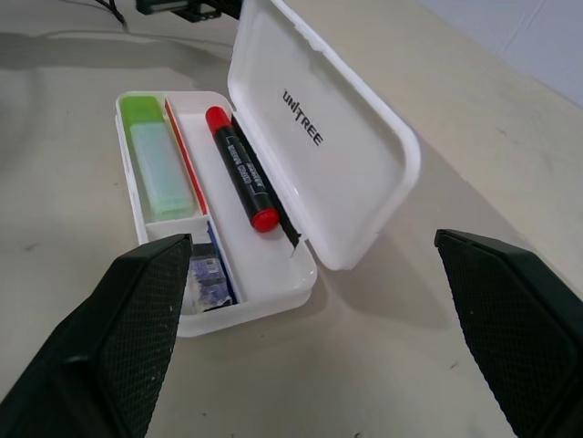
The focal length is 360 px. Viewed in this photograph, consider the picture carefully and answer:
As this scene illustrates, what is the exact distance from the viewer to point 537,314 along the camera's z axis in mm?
63

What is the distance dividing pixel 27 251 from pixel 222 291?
0.348ft

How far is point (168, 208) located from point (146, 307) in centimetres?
15.3

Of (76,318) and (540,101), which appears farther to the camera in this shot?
(540,101)

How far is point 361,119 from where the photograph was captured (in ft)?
0.504

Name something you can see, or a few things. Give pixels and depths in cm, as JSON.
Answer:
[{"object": "green marker", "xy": [157, 155], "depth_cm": 23.4}, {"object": "red marker", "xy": [240, 168], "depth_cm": 23.5}]

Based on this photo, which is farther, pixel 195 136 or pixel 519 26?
pixel 519 26

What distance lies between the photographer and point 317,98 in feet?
0.593

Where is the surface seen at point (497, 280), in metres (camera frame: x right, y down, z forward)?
(0.044, 0.013, 0.074)

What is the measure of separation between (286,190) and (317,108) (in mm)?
57

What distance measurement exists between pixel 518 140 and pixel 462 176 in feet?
0.464

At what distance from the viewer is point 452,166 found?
0.338 metres

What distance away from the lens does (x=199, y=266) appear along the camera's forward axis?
0.630ft

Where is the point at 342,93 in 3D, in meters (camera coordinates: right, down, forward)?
(0.025, -0.057, 0.162)

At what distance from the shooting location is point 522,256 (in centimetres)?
7.3

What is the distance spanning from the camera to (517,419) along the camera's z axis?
6.7 cm

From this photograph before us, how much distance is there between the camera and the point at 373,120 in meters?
0.147

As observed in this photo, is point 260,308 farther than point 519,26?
No
